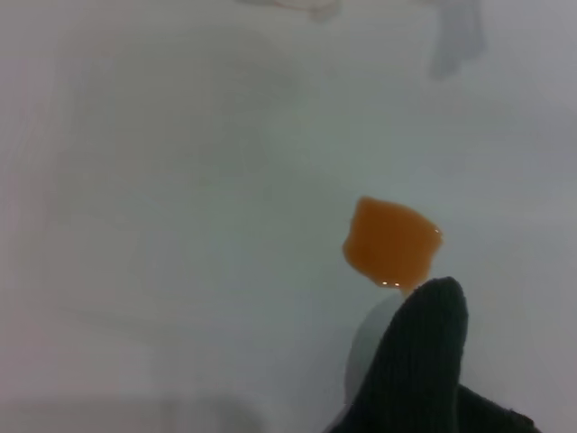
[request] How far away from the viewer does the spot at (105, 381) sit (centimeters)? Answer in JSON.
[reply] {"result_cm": 19.5}
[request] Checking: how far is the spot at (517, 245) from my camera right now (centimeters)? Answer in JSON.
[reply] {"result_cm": 24.0}
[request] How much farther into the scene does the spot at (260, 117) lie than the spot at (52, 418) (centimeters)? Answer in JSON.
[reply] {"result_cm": 6.2}
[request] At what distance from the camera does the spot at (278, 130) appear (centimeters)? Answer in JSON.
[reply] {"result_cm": 24.9}
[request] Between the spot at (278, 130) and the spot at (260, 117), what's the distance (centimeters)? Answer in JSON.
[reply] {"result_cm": 1.0}
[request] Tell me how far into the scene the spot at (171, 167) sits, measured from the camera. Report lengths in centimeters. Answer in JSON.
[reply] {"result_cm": 23.4}
